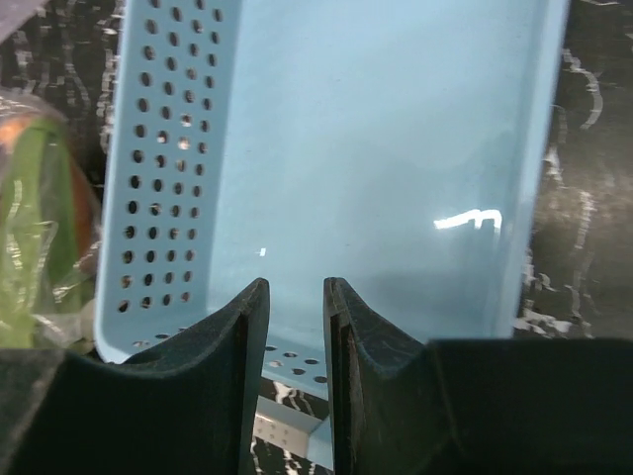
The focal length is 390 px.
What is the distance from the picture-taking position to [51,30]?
393 mm

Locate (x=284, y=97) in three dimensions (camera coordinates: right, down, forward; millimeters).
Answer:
(-22, -96, 259)

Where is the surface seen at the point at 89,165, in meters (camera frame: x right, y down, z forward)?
(-0.214, -0.071, 0.363)

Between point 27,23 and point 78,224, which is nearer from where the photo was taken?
point 78,224

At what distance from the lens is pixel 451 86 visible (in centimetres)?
20.8

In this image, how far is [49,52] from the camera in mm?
395

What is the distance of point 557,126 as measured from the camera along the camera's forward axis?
18.8cm

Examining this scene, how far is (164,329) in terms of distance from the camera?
0.878 feet

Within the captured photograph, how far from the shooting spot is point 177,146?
261 mm

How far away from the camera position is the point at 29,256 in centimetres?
27.5

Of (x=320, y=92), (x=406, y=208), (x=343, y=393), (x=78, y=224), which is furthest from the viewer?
(x=78, y=224)

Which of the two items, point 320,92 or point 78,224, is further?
point 78,224

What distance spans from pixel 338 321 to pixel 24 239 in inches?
11.01

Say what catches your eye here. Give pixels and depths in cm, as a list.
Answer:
- basket (376, 148): 22.9 cm

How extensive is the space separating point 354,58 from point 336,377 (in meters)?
0.204

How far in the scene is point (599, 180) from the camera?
0.180 m

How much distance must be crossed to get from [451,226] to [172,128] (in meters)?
0.186

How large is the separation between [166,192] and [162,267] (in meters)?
0.052
